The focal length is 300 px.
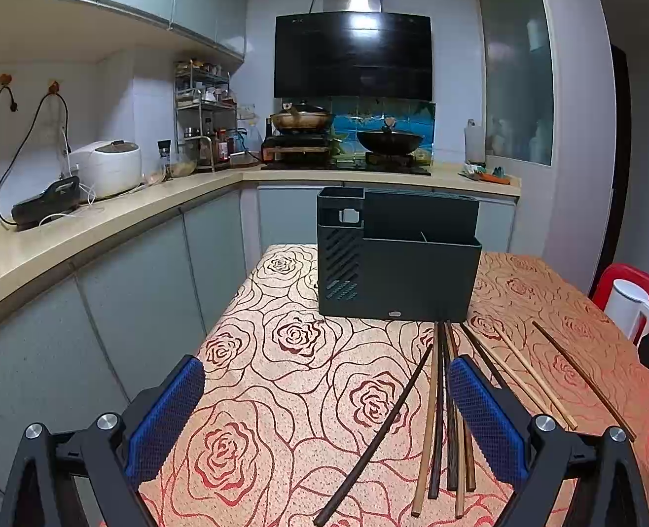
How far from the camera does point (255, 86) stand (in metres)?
1.571

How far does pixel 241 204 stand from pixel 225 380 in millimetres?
1098

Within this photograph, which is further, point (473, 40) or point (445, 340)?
point (473, 40)

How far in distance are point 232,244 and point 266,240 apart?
6.46 inches

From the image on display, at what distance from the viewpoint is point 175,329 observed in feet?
2.736

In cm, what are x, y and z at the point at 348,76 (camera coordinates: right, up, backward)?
(12.6, 98.9, -138.9)

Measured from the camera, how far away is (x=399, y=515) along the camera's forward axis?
0.158 m

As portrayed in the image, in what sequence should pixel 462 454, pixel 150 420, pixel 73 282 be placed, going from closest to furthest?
pixel 150 420
pixel 462 454
pixel 73 282

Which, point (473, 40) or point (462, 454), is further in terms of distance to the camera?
point (473, 40)

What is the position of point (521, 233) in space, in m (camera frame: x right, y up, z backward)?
(0.810, 0.129, -1.061)

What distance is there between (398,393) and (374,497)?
0.119m

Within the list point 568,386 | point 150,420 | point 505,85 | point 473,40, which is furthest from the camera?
point 473,40

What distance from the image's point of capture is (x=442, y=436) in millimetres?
222

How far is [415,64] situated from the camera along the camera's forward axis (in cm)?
130.7

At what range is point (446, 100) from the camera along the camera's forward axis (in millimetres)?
1451

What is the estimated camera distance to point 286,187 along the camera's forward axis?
1233 millimetres

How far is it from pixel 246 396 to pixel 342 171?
3.457 ft

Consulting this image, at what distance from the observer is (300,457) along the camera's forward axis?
0.693 ft

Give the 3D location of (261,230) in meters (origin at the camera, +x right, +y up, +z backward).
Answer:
(-0.278, 0.147, -1.324)

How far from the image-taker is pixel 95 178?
799 millimetres

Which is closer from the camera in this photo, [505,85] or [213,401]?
[213,401]

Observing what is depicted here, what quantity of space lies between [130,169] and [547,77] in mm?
1561

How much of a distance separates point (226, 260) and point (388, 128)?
0.877m
